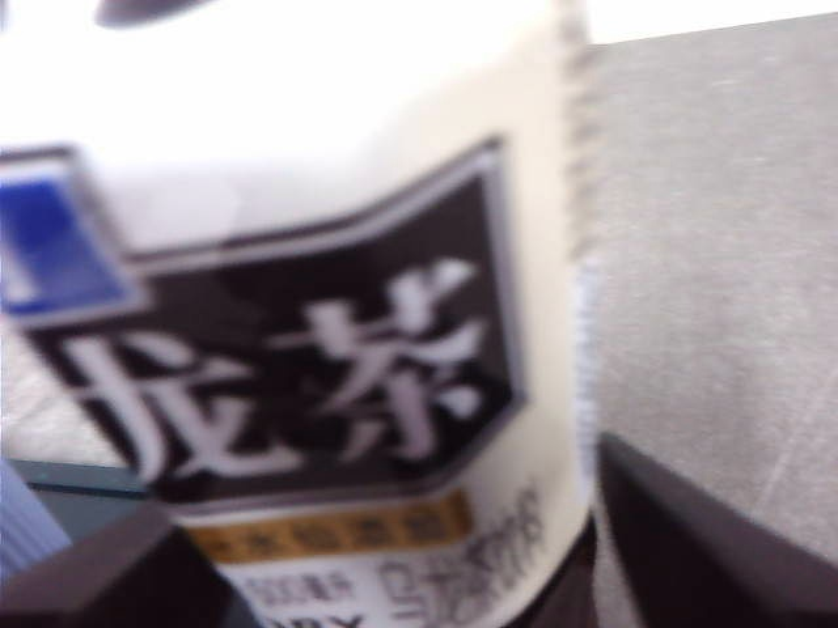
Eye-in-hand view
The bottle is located 8 cm from the end effector's fingertips.
